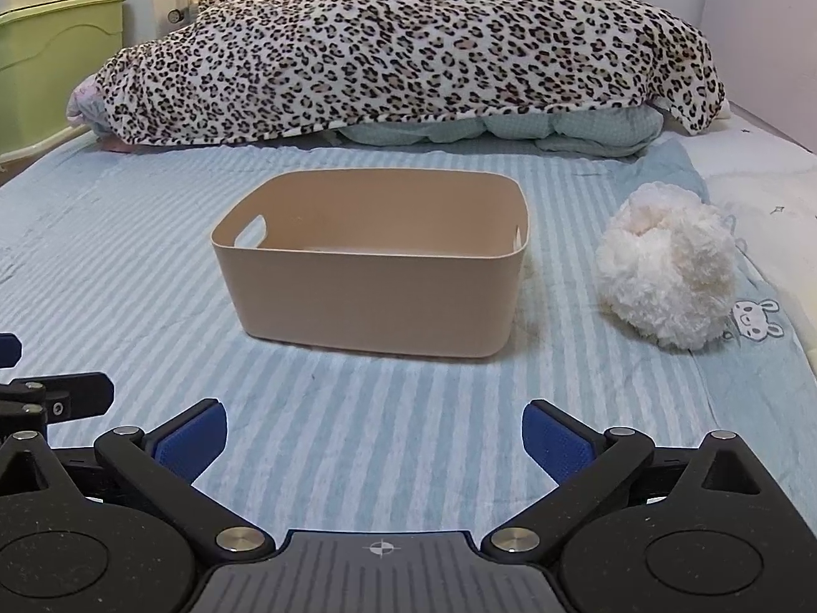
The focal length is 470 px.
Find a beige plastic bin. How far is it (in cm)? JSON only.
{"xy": [377, 264], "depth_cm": 36.5}
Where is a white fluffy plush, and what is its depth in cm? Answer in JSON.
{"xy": [663, 269], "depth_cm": 39.6}
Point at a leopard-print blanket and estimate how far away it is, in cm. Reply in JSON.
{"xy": [401, 45], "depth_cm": 78.6}
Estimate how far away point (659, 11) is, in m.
0.661
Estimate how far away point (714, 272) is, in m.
0.348
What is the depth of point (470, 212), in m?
0.529
